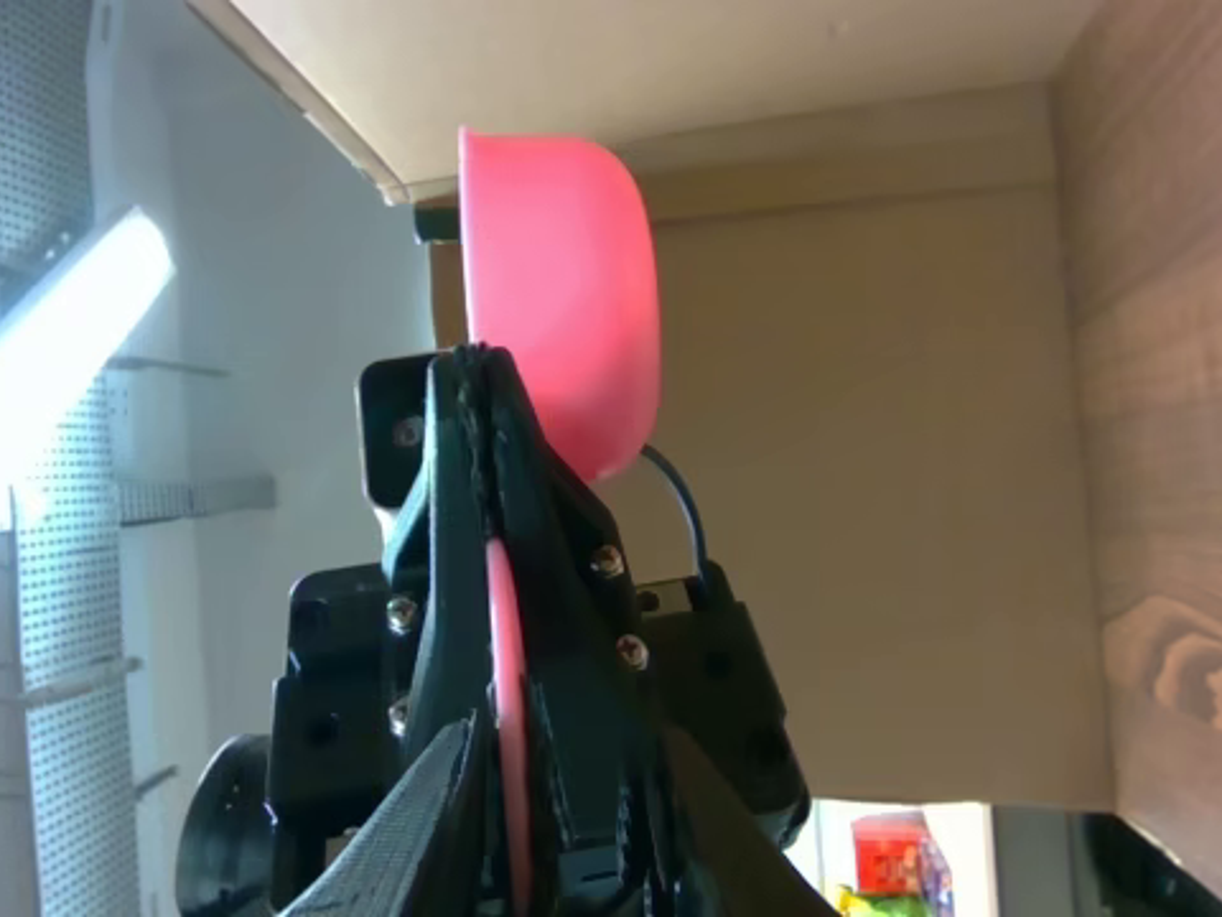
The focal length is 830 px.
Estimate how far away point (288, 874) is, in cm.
15.6
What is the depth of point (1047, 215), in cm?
88.9
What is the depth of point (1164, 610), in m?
0.73
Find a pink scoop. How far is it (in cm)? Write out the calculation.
Position in the image: (556, 220)
Opposite edges: (551, 137), (573, 470)
Size in the image = √((573 − 551)² + (470 − 137)²) = 334 px
Physical size ≈ 6.1 cm
Depth = focal length × physical size / size in the image = 830 × 6.1 / 334 = 15.2 cm
